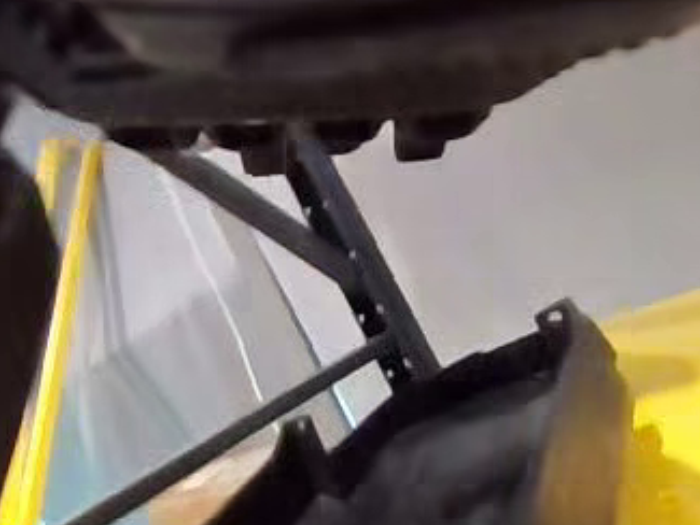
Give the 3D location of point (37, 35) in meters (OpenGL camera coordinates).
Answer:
(-0.028, 0.021, -0.056)

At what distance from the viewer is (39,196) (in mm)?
65

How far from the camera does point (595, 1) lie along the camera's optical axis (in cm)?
6.0

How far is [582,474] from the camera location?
150mm

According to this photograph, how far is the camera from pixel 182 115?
75 mm

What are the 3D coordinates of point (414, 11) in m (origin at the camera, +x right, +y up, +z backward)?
(0.006, 0.022, -0.059)

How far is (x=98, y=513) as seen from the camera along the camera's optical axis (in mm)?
390

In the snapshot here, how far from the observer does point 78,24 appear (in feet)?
0.183

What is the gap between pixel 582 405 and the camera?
17.5cm

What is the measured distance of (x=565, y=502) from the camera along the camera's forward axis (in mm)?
135

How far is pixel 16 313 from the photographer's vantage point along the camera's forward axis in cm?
6.0

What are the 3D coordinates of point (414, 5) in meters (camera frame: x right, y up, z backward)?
(0.006, 0.022, -0.058)
